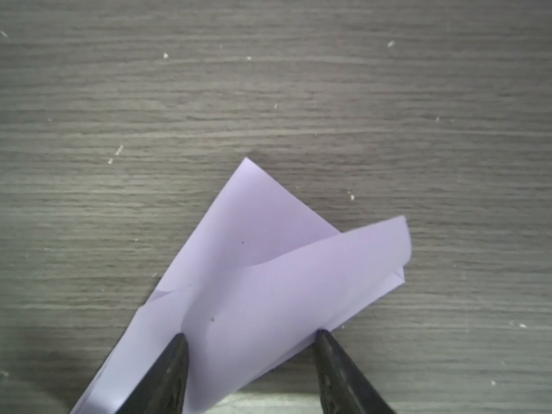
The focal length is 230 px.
Point (93, 169) sits 3.5 inches from the camera.
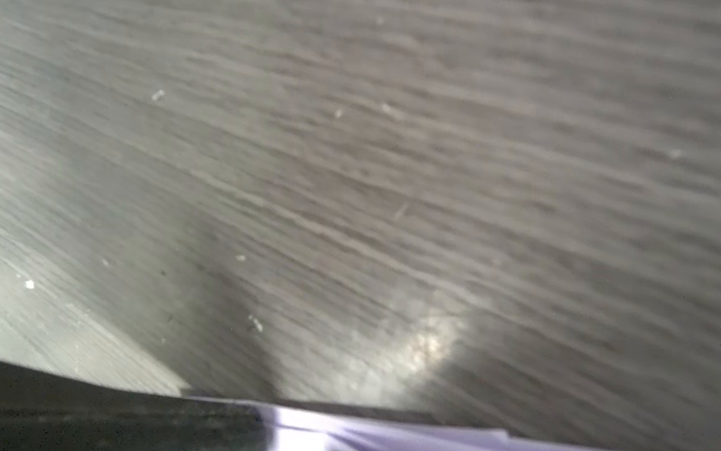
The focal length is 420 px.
Point (459, 361) sits 2.8 inches from the camera.
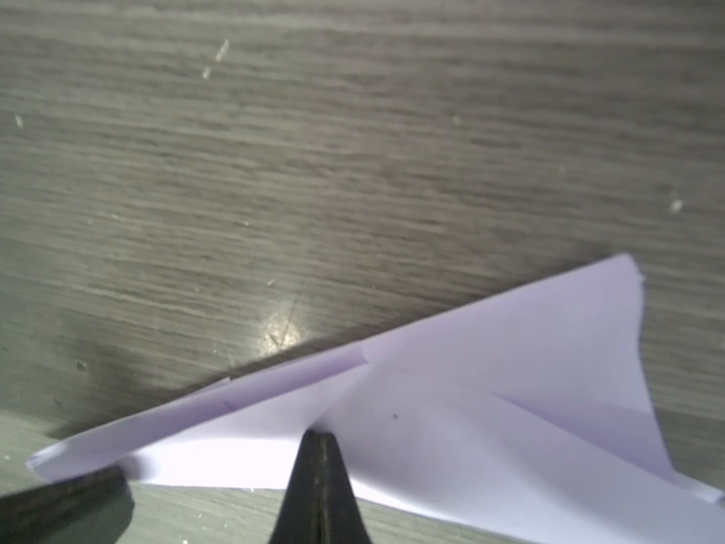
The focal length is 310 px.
Point (215, 237) sits 3.0 inches from the camera.
